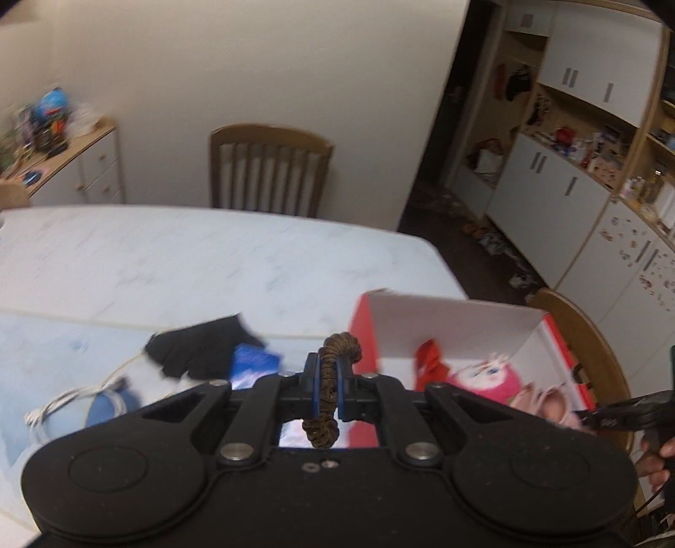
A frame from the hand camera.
The point at (74, 335) has a depth from the camera of 31.7 centimetres.
In the real scene, the point at (74, 335) and the point at (322, 301) are separated by 37.0 centimetres, point to point.
Between the point at (377, 163) and the point at (322, 301), the nearer to the camera turns out to be the point at (322, 301).
The distance from the camera to the point at (313, 307) is 45.3 centimetres.
In this image, the depth of the point at (532, 303) is roughly 65.2 centimetres.
Comparing the point at (429, 69) with the point at (560, 274), the nearer to the camera is the point at (429, 69).
